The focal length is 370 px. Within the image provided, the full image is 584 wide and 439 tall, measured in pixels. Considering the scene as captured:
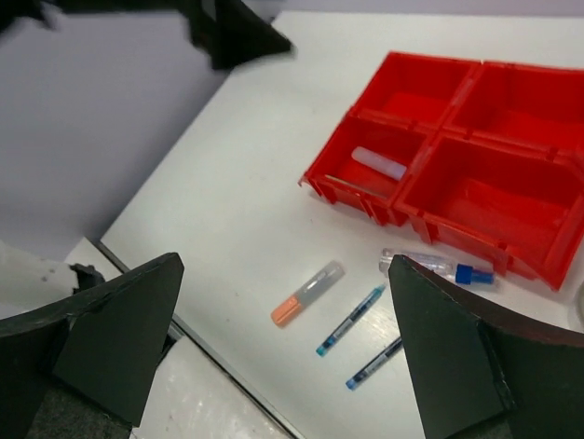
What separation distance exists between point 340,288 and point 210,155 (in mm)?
413

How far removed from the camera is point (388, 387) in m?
0.411

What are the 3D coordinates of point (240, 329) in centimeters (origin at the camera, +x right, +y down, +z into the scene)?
(-7.4, 15.9, 53.0)

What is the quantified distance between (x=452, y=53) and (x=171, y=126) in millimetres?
608

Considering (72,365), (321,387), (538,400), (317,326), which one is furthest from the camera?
(317,326)

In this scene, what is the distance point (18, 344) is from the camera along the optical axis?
6.5 cm

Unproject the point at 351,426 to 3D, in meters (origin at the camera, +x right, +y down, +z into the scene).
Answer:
(0.067, 0.233, 0.410)

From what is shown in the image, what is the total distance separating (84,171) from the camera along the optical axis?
0.750 meters

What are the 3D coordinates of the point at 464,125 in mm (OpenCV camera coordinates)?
(222, -121, 463)

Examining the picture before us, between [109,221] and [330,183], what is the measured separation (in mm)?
577

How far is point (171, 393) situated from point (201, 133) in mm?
520

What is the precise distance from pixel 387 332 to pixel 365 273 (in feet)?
0.266

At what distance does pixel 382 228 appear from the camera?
50.6 centimetres

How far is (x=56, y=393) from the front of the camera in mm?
76

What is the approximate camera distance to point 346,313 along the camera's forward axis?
1.550 feet

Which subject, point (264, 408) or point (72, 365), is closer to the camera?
point (72, 365)

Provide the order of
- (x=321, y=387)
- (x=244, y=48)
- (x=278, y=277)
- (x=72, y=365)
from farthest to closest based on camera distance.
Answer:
(x=278, y=277)
(x=321, y=387)
(x=244, y=48)
(x=72, y=365)

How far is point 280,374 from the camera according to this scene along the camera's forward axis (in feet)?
1.556

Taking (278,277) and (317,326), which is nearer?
(317,326)

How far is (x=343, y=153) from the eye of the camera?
581 millimetres

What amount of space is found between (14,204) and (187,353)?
17.63 inches

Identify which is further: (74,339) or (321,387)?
(321,387)

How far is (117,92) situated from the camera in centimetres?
74.2
